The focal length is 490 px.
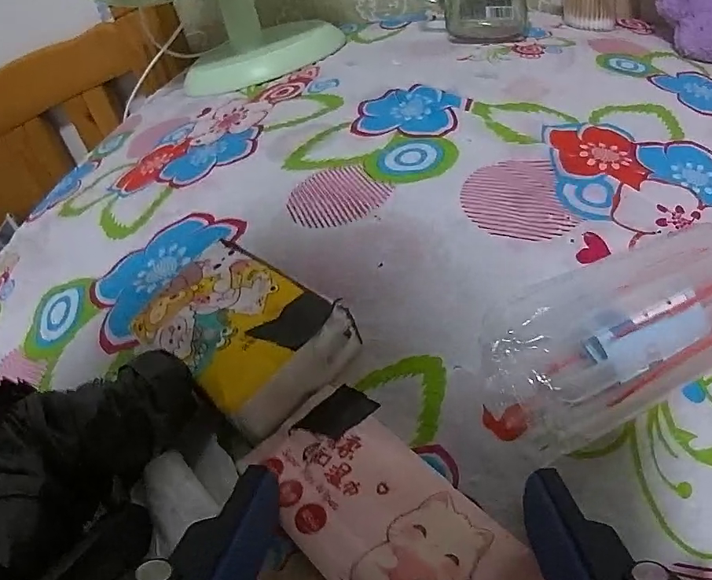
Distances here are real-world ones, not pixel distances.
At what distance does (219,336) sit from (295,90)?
0.287 metres

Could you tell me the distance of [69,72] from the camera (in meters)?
0.570

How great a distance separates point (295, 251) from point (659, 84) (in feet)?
0.944

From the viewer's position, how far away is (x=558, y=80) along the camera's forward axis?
29.7 centimetres

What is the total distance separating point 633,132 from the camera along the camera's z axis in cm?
23.4

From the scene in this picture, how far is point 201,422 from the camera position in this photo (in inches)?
5.99

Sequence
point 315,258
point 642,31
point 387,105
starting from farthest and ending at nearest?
point 642,31 > point 387,105 > point 315,258

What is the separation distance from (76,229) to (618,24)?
21.12 inches

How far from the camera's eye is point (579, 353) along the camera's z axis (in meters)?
0.124

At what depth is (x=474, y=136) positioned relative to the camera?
25.2 cm

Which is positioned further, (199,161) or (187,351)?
(199,161)

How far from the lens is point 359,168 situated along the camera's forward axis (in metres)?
0.250

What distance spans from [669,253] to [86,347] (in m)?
0.241

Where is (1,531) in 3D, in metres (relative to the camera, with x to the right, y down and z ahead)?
(-0.090, 0.054, 0.084)

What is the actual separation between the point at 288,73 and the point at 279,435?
14.54 inches

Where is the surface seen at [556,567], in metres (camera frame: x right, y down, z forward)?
(0.039, 0.054, 0.078)

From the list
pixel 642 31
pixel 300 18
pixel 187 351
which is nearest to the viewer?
pixel 187 351

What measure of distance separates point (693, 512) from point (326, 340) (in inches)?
4.66

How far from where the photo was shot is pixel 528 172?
21.8cm

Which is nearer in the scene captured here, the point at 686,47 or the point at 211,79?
the point at 686,47

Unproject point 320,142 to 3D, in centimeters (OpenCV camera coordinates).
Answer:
(-2.2, -8.9, 28.3)

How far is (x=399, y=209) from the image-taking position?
21.5 cm

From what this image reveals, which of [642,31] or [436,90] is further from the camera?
[642,31]
